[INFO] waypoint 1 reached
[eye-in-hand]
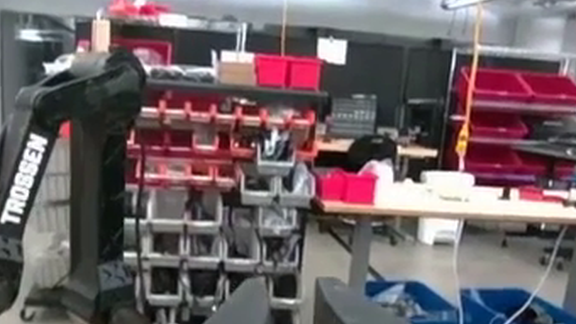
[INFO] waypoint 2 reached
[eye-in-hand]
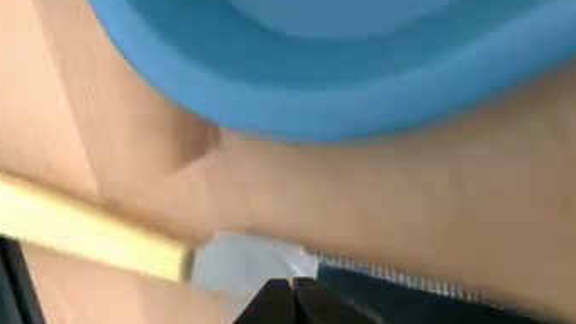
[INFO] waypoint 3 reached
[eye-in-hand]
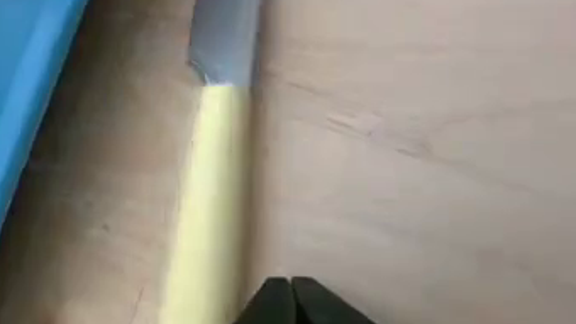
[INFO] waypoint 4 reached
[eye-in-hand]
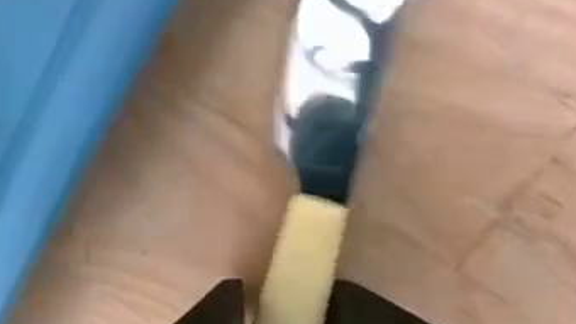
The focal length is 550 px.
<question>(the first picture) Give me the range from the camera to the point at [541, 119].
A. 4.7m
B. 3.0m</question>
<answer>A. 4.7m</answer>
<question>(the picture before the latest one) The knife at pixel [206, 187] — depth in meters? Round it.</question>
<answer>0.1m</answer>
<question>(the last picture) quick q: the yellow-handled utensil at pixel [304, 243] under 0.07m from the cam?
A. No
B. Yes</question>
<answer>A. No</answer>
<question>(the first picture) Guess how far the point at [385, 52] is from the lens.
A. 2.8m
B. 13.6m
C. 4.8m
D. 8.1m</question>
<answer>C. 4.8m</answer>
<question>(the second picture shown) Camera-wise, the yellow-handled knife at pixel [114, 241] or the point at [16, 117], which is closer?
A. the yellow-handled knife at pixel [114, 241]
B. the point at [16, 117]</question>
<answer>A. the yellow-handled knife at pixel [114, 241]</answer>
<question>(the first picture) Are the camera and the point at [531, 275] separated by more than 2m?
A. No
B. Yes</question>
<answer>B. Yes</answer>
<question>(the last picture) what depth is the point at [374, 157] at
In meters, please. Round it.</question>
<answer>0.1m</answer>
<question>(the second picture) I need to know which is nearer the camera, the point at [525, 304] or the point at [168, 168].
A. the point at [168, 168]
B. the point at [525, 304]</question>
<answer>B. the point at [525, 304]</answer>
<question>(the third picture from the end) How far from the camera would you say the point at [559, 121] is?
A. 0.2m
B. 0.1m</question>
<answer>B. 0.1m</answer>
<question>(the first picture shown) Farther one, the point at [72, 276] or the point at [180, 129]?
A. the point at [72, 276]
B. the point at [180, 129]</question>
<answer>B. the point at [180, 129]</answer>
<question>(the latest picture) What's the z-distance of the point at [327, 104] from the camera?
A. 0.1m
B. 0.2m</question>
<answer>A. 0.1m</answer>
